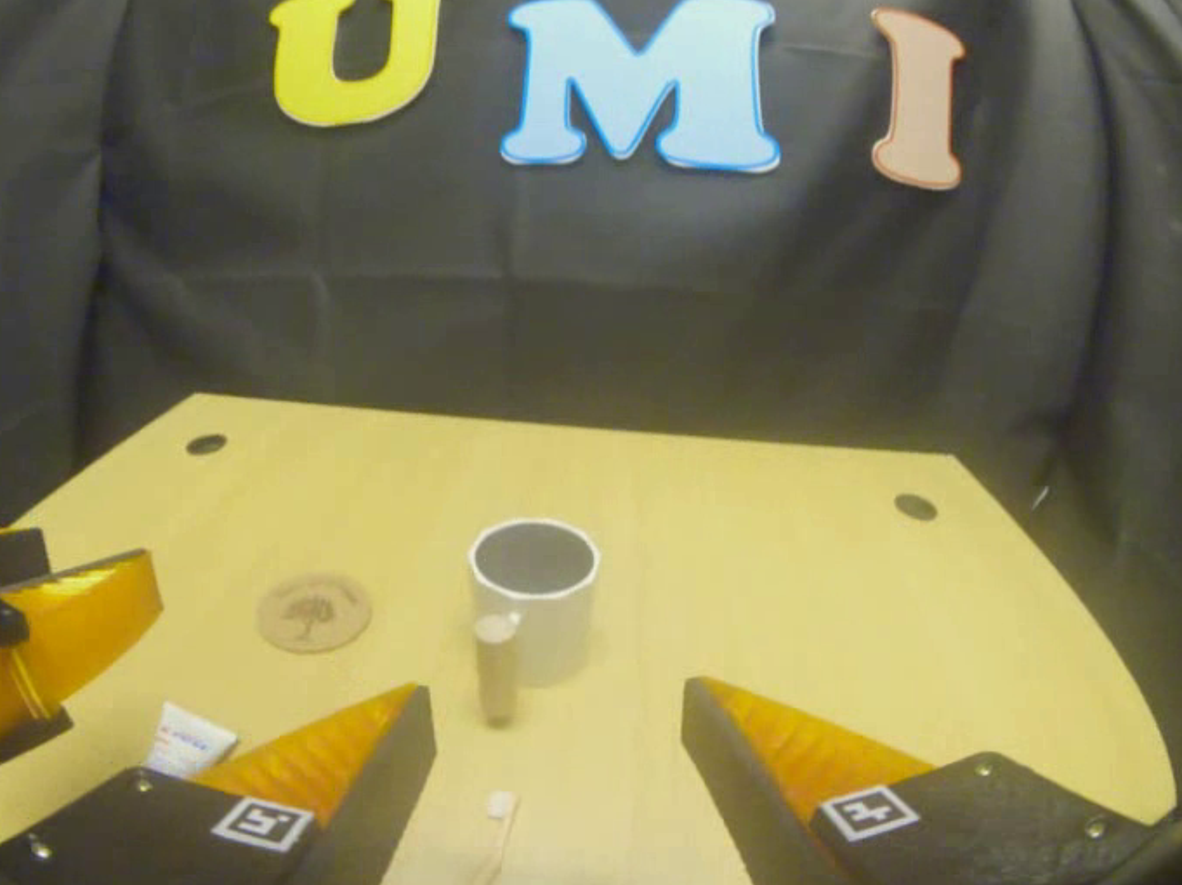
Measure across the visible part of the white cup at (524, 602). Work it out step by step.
Actual size ≈ 6.2 cm
Opposite edges: (476, 602), (589, 602)
Apparent size = 589 − 476 = 113 px
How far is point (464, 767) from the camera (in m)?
0.248
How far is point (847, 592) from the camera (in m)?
0.390
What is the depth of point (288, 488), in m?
0.512
